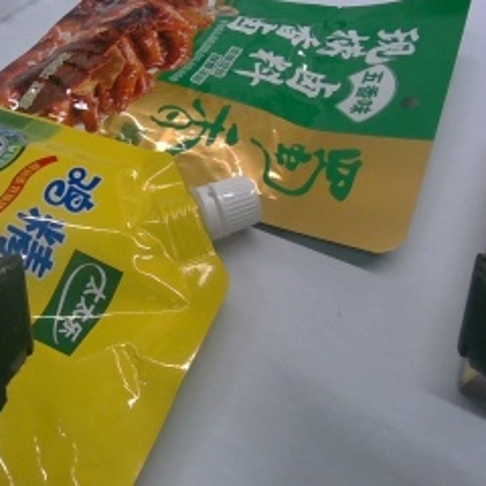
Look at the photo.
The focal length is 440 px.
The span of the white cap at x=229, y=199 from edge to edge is 2.1 cm.
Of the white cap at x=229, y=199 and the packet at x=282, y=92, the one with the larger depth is the packet.
